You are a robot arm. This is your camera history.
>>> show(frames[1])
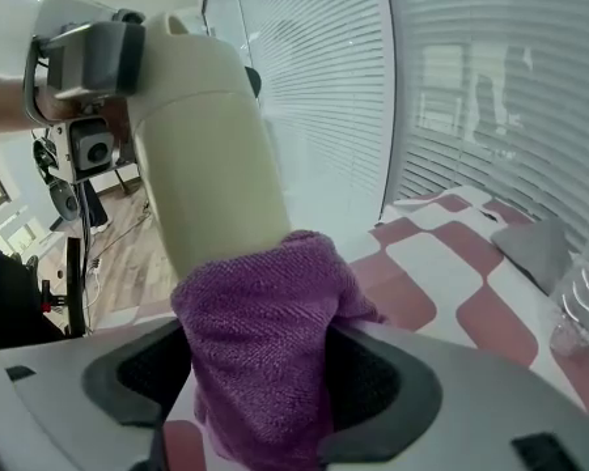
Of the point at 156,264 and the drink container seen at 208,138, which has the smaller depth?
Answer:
The drink container seen at 208,138
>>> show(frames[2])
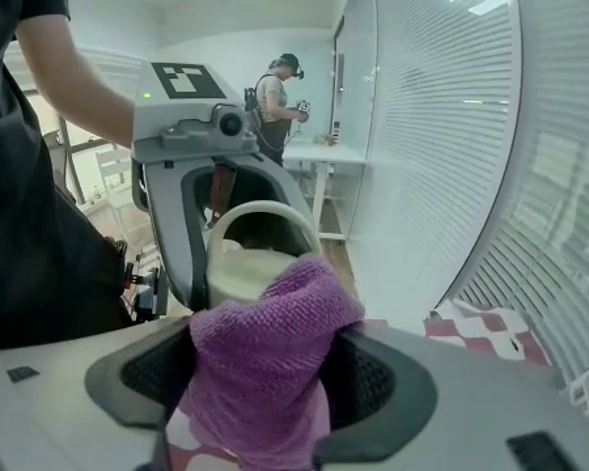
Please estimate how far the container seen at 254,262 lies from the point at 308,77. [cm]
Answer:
347.1 centimetres
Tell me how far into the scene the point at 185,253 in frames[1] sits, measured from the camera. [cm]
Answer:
6.8 centimetres
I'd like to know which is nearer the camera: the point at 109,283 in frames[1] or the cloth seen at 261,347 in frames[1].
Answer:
The cloth seen at 261,347 in frames[1]
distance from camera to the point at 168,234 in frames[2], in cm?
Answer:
8.3 centimetres
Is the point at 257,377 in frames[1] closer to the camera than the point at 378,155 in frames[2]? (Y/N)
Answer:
Y
